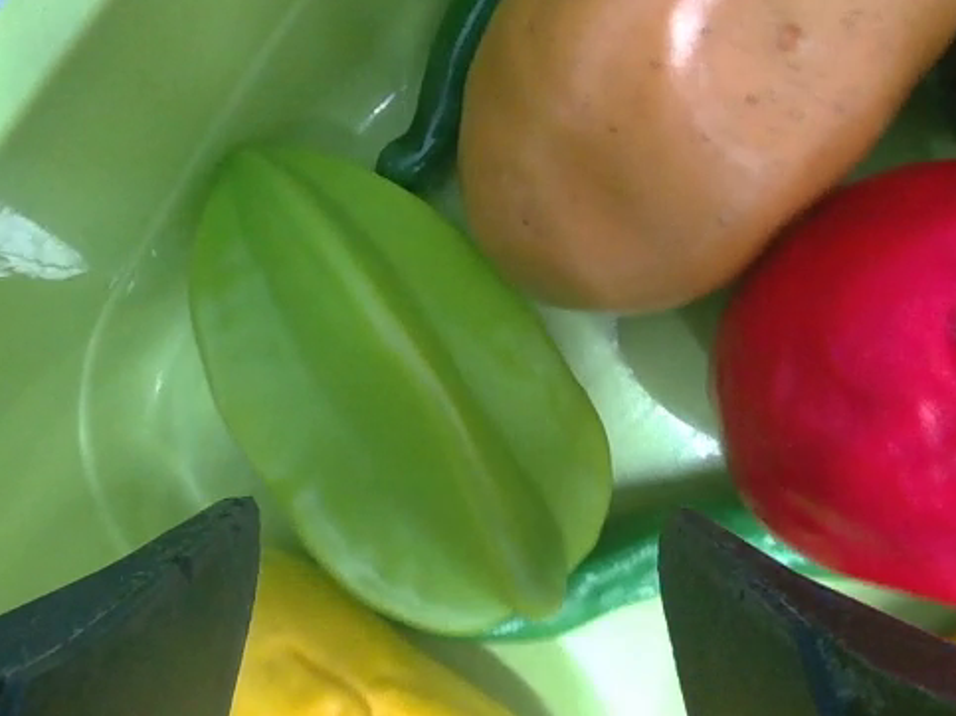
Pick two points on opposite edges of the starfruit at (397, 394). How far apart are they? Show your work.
Actual size ≈ 9.5 cm
Endpoints: (241, 148), (539, 617)
Size in pixels = √((539 − 241)² + (617 − 148)²) = 556 px
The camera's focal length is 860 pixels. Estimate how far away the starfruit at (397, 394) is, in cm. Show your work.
Depth = focal length × actual size ÷ size in pixels = 860 × 9.5 ÷ 556 = 14.7 cm
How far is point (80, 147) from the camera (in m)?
0.10
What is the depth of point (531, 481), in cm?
15.1
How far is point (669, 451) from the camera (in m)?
0.19
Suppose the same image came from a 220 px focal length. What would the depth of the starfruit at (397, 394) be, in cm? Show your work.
Depth = focal length × actual size ÷ size in pixels = 220 × 9.5 ÷ 556 = 3.8 cm
